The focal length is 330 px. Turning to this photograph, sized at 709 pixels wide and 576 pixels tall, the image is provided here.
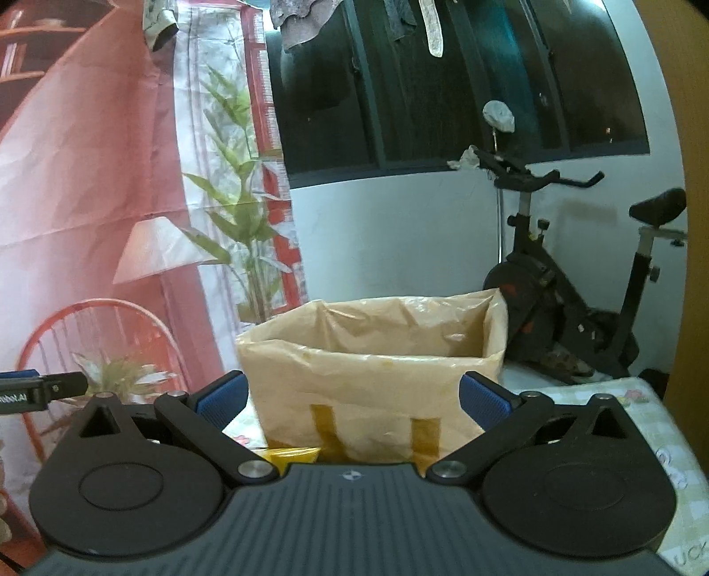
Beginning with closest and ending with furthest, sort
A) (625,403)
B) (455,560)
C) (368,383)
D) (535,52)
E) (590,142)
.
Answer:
(455,560)
(368,383)
(625,403)
(590,142)
(535,52)

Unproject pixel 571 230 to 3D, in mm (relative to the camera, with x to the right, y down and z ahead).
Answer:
(1024, -288, 1276)

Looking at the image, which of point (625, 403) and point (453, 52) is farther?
point (453, 52)

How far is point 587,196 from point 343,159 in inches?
45.85

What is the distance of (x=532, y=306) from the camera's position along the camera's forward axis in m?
1.28

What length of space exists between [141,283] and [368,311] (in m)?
0.48

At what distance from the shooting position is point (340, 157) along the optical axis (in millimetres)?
1518

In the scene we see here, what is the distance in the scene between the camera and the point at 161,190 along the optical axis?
63.1cm

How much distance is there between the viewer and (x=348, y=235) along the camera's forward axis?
4.604 ft

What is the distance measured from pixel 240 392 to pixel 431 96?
76.92 inches

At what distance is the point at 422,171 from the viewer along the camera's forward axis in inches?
60.69

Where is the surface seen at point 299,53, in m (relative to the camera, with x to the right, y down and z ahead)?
(-0.264, -1.214, 1.351)

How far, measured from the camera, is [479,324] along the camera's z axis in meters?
0.43

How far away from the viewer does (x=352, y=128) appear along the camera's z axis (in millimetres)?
1523

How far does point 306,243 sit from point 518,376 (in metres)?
1.17

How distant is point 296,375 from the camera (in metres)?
0.34

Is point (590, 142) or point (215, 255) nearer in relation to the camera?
point (215, 255)

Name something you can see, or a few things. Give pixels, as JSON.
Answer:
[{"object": "yellow packet", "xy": [292, 456]}, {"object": "exercise bike", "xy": [576, 288]}]
